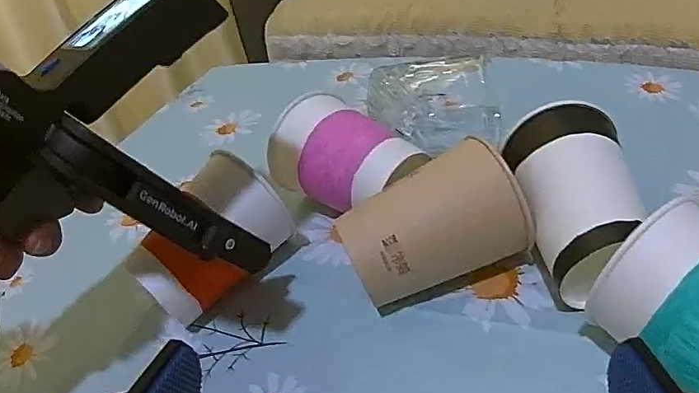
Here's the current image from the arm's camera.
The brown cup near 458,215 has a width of 5.6 cm.
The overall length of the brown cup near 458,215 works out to 8.7 cm.
